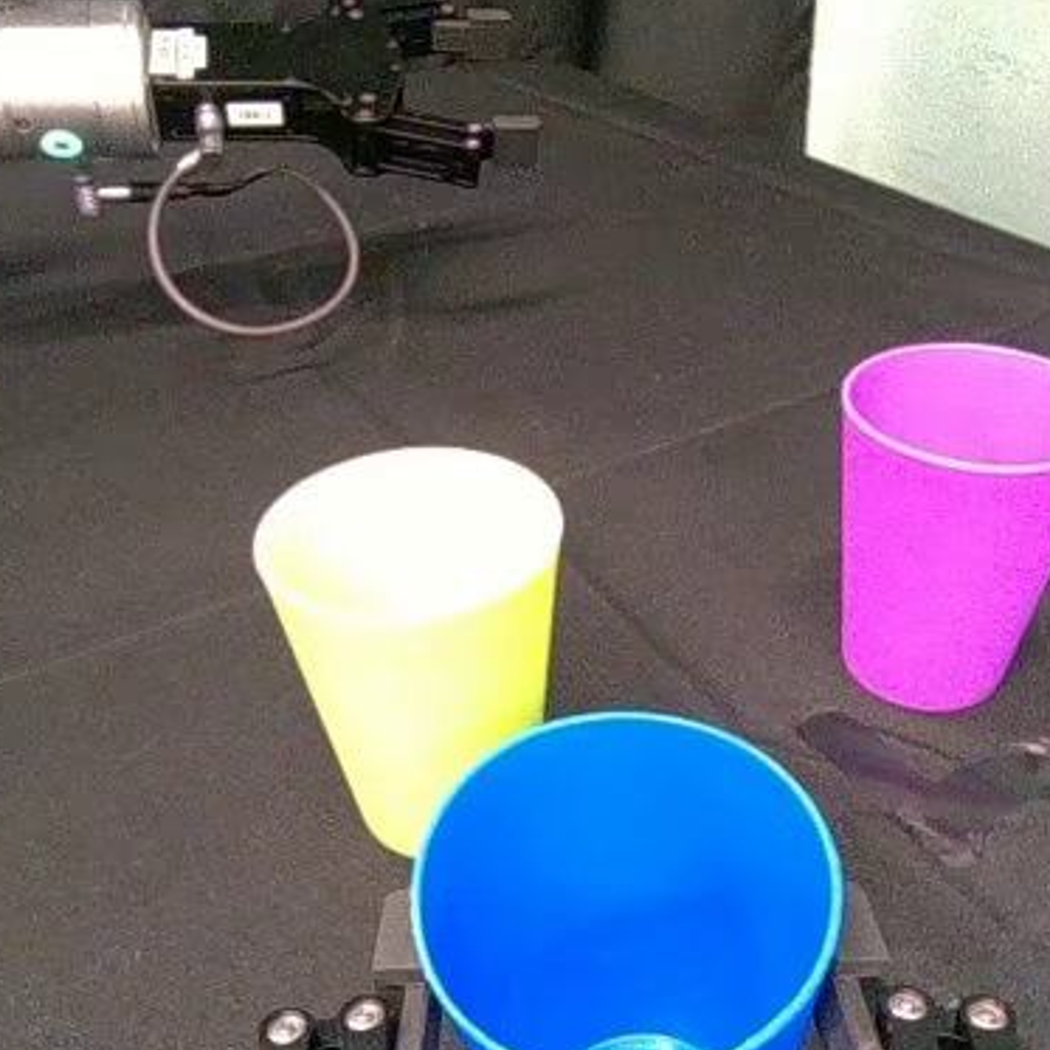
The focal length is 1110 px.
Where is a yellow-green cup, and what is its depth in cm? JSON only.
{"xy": [409, 558], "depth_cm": 25.8}
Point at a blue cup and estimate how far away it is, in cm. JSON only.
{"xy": [629, 882], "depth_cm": 19.5}
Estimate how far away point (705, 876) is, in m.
0.189
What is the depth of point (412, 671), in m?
0.214
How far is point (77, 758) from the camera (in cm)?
29.7
